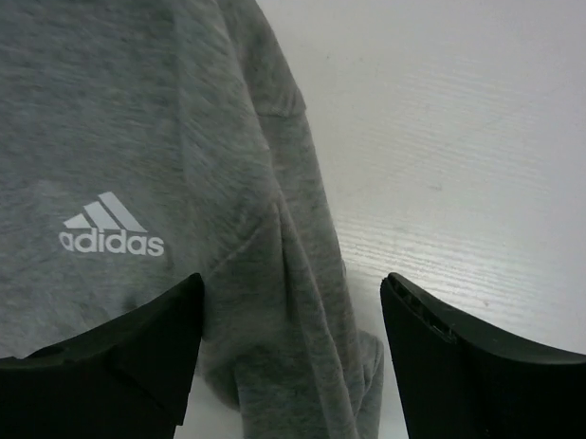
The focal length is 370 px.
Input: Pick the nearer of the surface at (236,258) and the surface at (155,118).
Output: the surface at (236,258)
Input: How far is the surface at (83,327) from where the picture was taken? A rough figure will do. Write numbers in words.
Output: twenty-one centimetres
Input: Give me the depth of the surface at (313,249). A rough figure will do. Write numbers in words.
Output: sixteen centimetres
